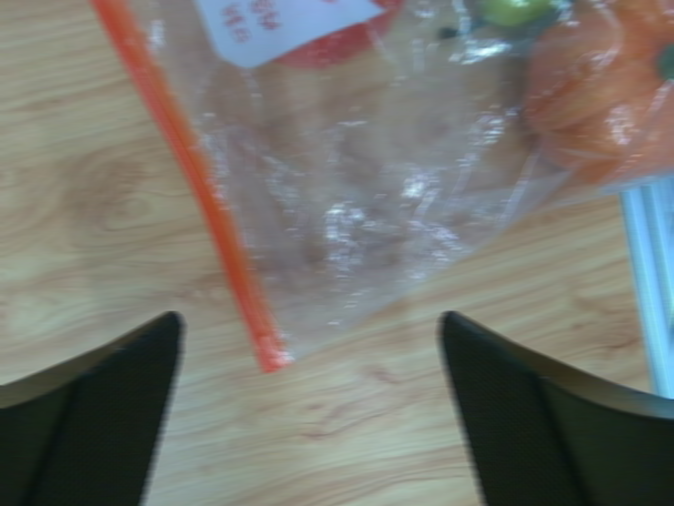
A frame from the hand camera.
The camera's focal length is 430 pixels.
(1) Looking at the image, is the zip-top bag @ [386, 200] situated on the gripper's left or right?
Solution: It's right for the zip-top bag @ [386, 200].
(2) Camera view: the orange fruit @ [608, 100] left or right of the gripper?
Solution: From what I can see, right.
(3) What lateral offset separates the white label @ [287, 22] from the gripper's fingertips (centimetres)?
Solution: Approximately 0.8 centimetres left.
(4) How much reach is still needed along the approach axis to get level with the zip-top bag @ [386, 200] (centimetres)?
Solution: Close to 7.6 centimetres.
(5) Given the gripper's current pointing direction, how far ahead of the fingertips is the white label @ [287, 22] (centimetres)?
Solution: Something like 6.7 centimetres.
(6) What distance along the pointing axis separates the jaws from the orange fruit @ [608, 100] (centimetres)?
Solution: 6.6 centimetres ahead.
